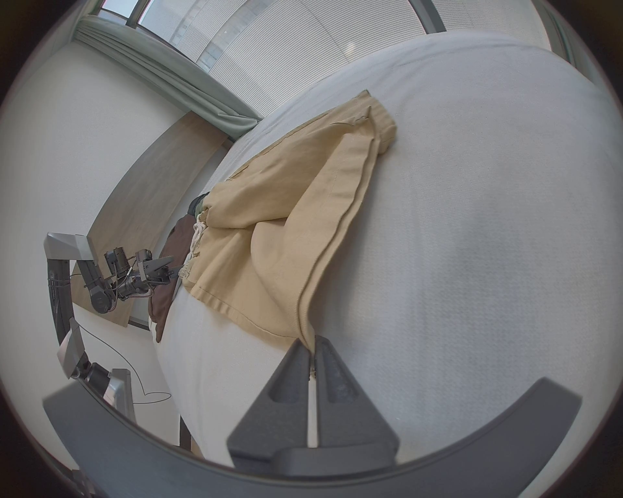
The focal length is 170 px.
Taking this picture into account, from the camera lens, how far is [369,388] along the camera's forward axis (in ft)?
0.24

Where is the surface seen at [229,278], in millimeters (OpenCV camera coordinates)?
(-95, 34, 185)

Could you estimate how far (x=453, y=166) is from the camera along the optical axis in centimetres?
9.2

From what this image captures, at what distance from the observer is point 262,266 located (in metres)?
0.12

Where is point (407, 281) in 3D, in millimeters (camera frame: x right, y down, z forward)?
(56, 18, 88)

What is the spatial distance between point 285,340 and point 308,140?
0.17 metres

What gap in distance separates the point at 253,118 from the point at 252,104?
0.15 metres

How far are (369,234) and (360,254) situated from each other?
1.7cm

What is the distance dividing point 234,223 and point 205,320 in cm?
15.0

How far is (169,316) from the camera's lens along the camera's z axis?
0.35 meters

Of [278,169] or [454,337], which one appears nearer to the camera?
[454,337]

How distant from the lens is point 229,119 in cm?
94.3

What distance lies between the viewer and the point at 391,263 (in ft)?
0.32

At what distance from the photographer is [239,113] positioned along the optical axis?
95.2 centimetres

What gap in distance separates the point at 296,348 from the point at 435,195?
0.13m

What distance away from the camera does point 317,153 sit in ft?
0.48

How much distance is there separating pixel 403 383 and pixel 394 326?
1.23 inches

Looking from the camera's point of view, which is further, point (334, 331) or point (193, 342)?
point (193, 342)

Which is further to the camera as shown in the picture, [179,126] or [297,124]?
[179,126]

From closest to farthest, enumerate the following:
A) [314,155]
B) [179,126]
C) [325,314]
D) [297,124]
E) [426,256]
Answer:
[426,256] → [325,314] → [314,155] → [297,124] → [179,126]

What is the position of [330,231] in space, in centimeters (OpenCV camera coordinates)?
(1.2, -1.2, 10.2)

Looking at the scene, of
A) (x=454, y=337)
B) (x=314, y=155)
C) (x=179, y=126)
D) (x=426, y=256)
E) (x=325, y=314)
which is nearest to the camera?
(x=454, y=337)

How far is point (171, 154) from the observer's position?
32.00 inches
